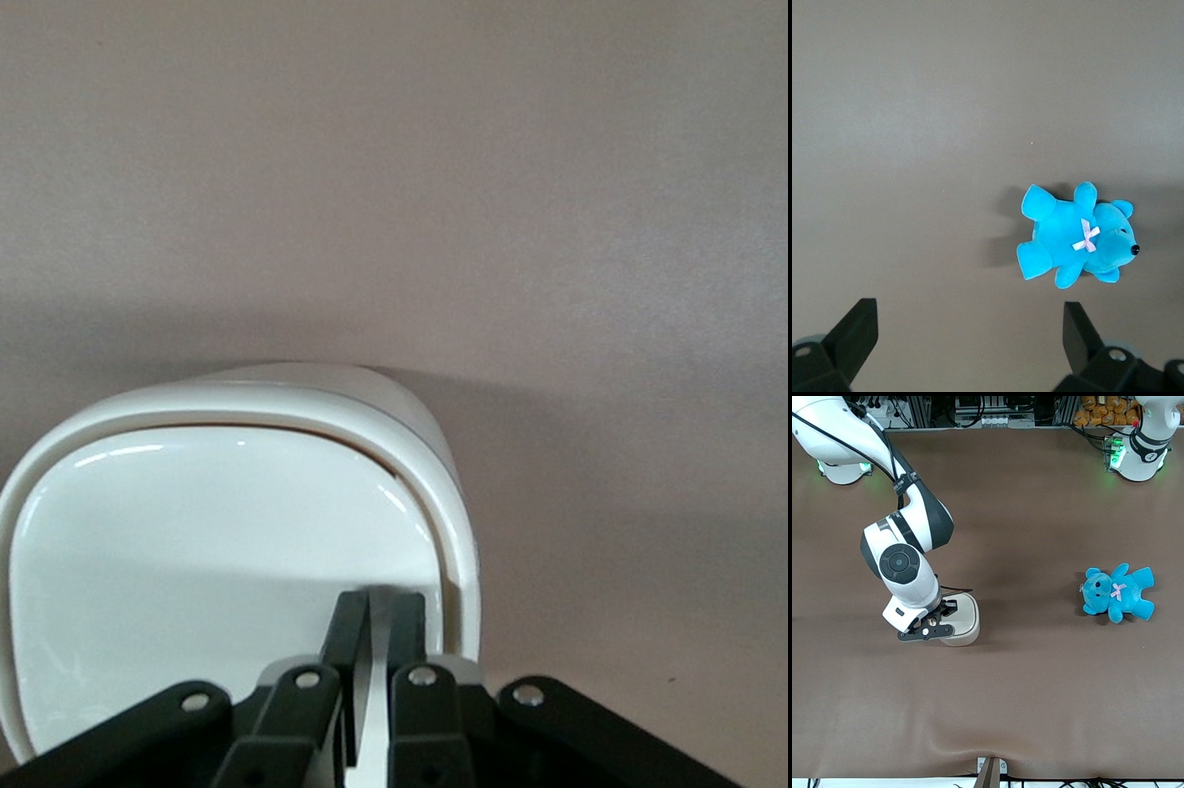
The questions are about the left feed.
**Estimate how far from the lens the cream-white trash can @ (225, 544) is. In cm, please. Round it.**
16 cm

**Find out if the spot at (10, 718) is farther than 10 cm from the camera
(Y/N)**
Y

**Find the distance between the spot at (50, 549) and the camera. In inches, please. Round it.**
6 in

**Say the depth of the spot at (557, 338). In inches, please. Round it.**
11 in

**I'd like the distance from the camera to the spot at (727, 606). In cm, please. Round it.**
29 cm

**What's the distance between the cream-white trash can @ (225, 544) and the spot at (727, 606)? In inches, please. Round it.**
10 in

